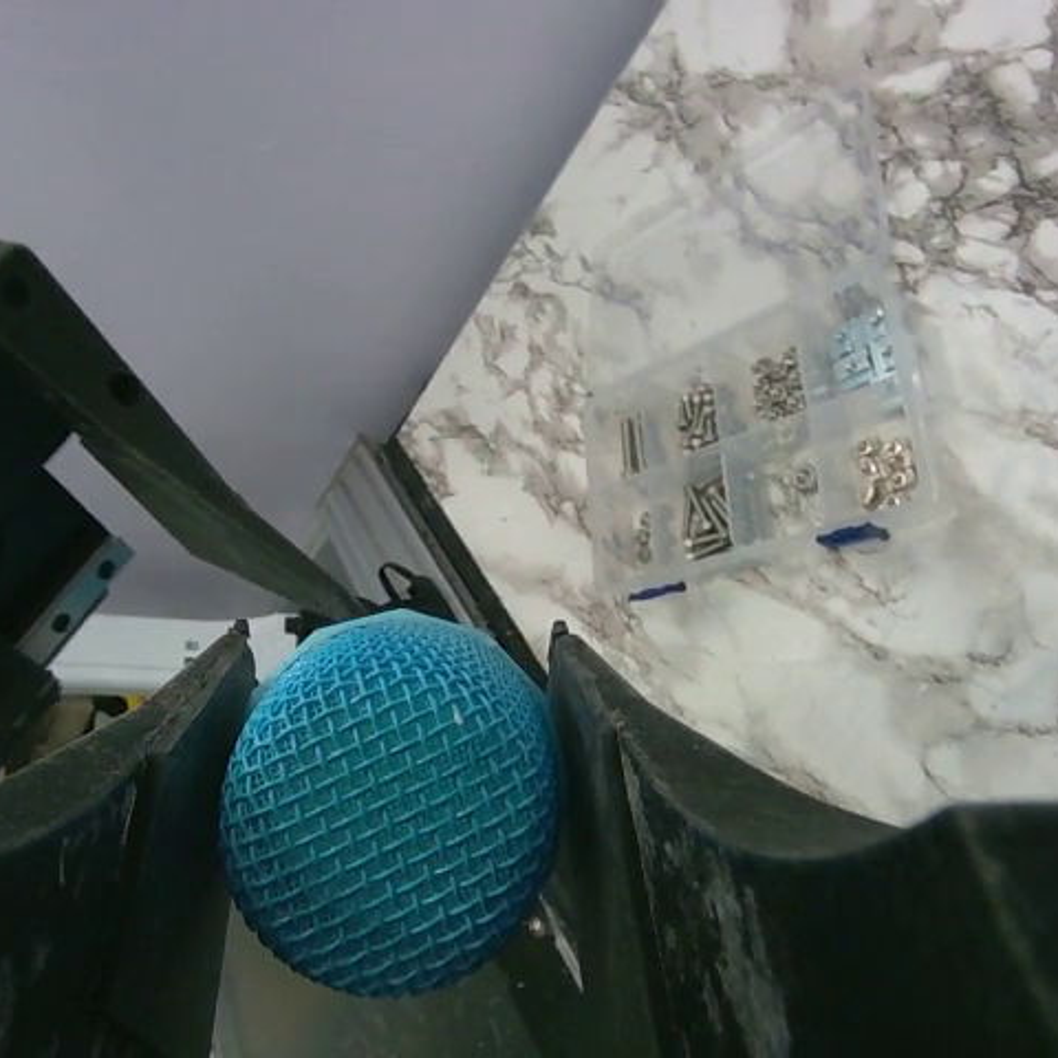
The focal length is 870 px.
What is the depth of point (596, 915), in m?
0.090
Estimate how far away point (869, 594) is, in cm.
43.9
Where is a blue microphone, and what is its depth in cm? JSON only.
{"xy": [389, 794], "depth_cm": 10.7}
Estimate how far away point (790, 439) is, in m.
0.484
